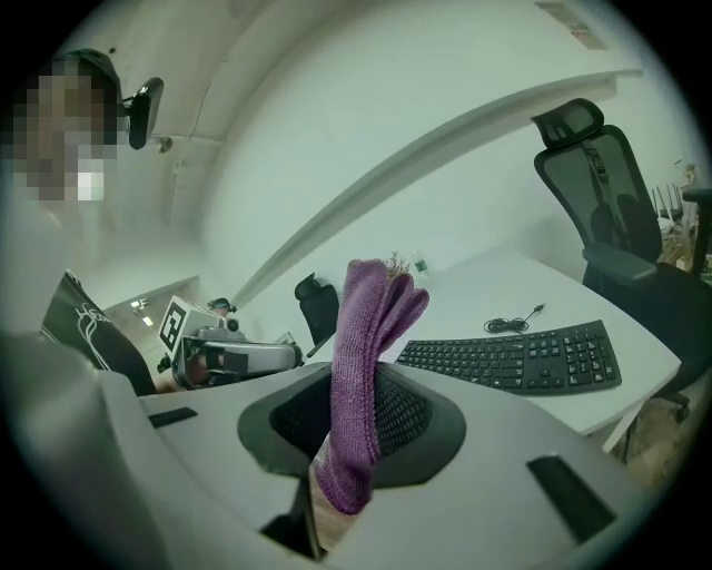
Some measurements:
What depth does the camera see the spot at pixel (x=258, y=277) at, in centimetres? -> 182.0 cm.
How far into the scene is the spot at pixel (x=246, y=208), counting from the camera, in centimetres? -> 144.4 cm.
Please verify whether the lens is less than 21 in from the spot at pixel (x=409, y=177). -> No.
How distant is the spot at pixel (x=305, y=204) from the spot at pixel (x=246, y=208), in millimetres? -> 815 mm.
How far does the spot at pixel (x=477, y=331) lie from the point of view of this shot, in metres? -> 0.346 m.
